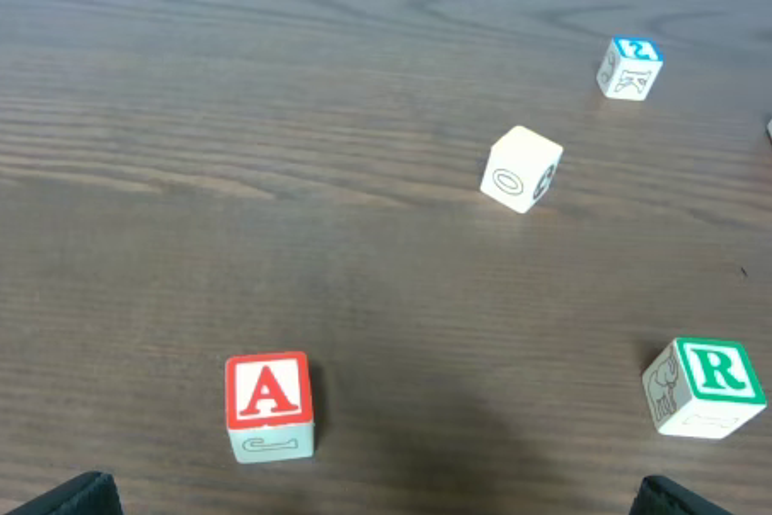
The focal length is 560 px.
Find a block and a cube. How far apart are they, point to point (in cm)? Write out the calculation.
Block: pixel (701, 384), depth ≈ 21.3 cm
Cube: pixel (524, 161), depth ≈ 29.0 cm
Offset in the image plane ≈ 11.7 cm
Depth offset = 29.0 - 21.3 = 7.7 cm
Distance = √(offset in the image plane² + depth offset²) = √(11.7² + 7.7²) = 14.0 cm
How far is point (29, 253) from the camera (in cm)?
26.6
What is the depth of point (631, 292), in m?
0.281
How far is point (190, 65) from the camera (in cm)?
37.6
